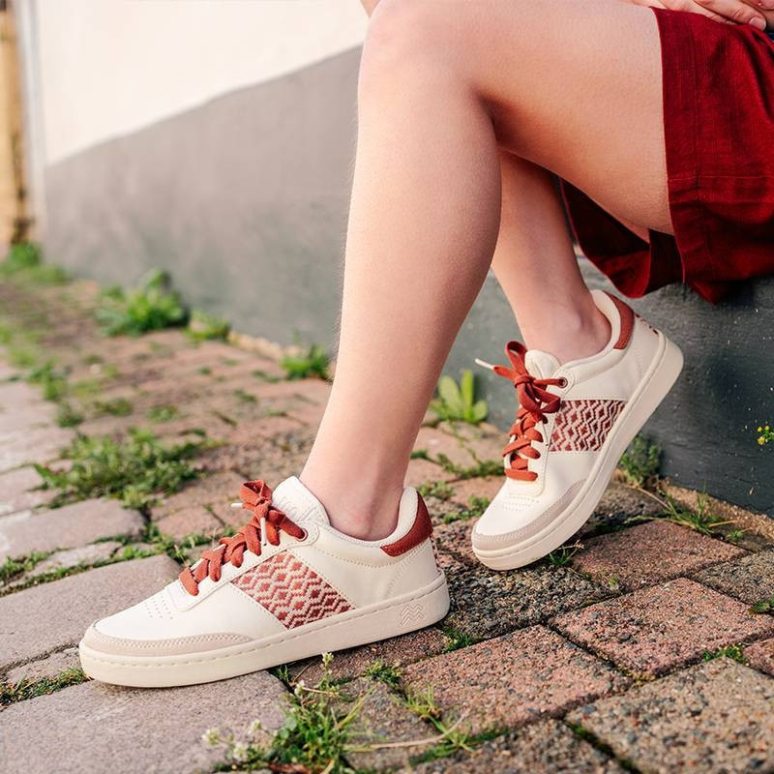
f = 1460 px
The z-distance from the camera to the white rubber sole at [276, 646] is 107.9 cm.
The depth of the brick paver at [514, 678] is 102.7 cm.
Along the camera's viewing axis, point [71, 664] is 113.2 cm out.
Point [373, 469] is at a depth of 109.1 cm.
Measured in 3D, the distance from the white rubber sole at [276, 646] to the brick paver at [514, 678] is 17.9 cm.
In camera coordinates, point [526, 570] has a depth of 119.8 cm.
The distance between the lens and point [371, 438] is 108.3 cm.
